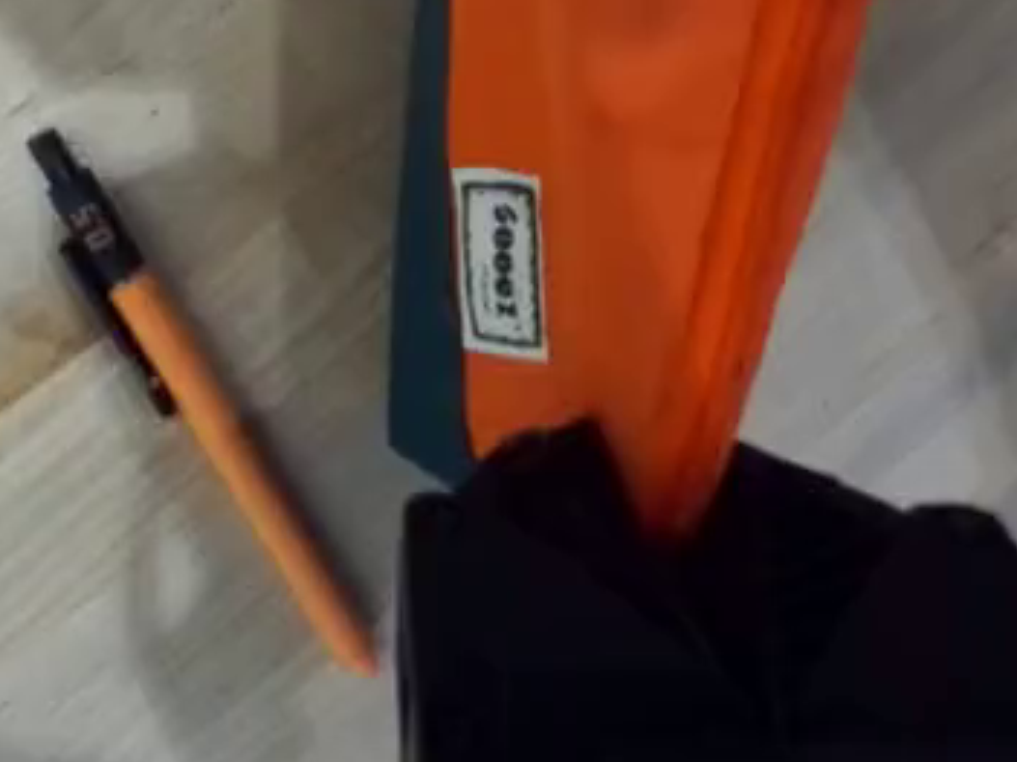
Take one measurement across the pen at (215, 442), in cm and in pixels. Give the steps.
True size ≈ 14.2 cm
Edge pixels: (32, 140), (354, 669)
Size in pixels = √((354 − 32)² + (669 − 140)²) = 619 px
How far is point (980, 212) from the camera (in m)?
0.282
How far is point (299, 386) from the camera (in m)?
0.244
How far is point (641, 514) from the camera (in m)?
0.172
